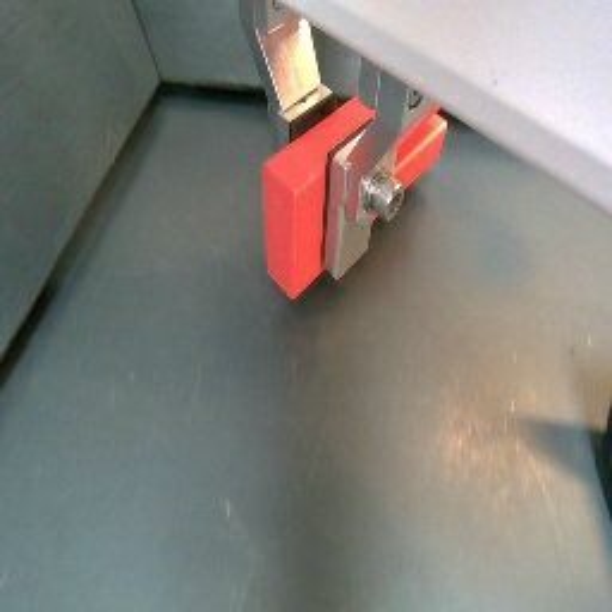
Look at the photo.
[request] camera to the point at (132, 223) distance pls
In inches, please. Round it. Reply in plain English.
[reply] Depth: 7in.
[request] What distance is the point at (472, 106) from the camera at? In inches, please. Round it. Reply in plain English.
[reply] Its depth is about 3in.
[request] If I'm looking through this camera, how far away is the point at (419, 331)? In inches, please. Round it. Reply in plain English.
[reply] It's roughly 6in from the lens.
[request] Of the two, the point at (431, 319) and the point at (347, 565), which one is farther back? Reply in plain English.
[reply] That would be the point at (431, 319).
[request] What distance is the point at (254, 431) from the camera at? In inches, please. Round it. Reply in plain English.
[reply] The camera is 5in from the point at (254, 431).
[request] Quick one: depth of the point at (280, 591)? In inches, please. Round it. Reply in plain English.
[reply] 4in or so.
